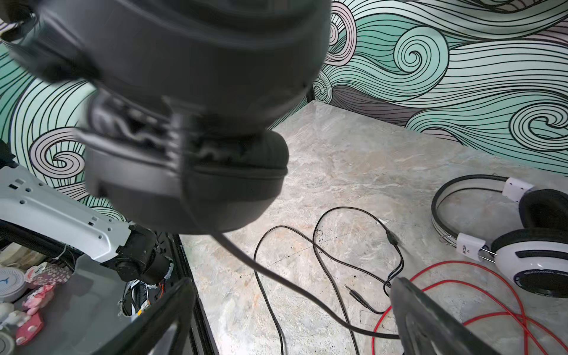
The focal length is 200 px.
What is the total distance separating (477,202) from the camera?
41.6 cm

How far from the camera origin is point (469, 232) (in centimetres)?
38.3

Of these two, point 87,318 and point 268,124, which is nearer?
point 268,124

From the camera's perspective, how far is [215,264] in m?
0.489

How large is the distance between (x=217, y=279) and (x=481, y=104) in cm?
72.6

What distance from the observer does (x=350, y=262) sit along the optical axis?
1.338 ft

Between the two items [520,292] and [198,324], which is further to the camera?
[198,324]

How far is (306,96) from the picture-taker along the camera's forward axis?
3.077 feet

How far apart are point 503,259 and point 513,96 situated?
1.098 feet

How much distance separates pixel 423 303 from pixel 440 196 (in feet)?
1.418

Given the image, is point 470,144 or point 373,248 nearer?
point 373,248

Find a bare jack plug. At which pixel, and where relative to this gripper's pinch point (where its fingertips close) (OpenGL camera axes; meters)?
(356, 294), offset (0.120, -0.156, -0.272)

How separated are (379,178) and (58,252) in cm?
95.4

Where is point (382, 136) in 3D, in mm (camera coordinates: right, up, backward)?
(282, 112, -628)

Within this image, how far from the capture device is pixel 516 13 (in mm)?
357

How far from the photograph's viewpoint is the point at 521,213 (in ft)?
1.169

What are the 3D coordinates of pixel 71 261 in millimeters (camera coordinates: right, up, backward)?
(-677, -249, -611)

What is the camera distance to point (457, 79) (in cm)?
48.1
